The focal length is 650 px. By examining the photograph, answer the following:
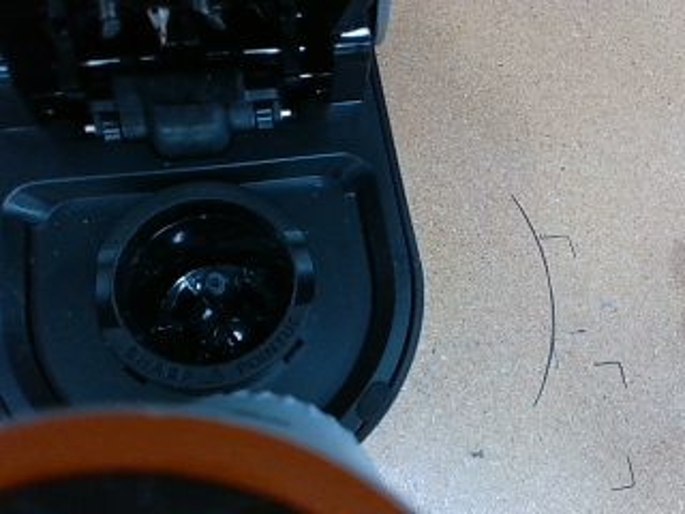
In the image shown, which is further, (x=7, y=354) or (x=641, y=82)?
(x=641, y=82)

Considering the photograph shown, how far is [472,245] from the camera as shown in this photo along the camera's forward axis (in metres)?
0.493

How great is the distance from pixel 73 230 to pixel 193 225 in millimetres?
33

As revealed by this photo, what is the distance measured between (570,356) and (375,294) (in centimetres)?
32.1

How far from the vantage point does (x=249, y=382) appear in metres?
0.177

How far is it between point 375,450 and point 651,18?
0.459m

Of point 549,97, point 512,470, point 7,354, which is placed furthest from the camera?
point 549,97

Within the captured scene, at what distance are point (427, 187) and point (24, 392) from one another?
0.379 metres

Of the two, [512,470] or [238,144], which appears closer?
[238,144]

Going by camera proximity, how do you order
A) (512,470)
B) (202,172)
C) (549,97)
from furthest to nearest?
(549,97) → (512,470) → (202,172)

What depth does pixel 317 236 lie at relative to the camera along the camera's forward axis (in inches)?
7.78

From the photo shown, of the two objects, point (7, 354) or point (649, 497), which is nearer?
point (7, 354)

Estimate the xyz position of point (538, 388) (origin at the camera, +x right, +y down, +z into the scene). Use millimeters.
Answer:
(129, 92, 459)

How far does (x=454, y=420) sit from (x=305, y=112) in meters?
0.302

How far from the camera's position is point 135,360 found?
17.2cm

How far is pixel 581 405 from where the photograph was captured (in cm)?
45.7

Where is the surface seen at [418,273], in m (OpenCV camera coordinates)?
(0.019, 0.005, 0.189)

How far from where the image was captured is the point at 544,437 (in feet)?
1.465

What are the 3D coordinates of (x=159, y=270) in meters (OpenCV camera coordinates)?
(-0.057, 0.004, 0.192)

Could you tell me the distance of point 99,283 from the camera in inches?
6.96

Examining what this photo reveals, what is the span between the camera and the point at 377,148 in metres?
0.199

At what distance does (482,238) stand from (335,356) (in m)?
0.330

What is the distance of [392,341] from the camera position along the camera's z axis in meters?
0.181
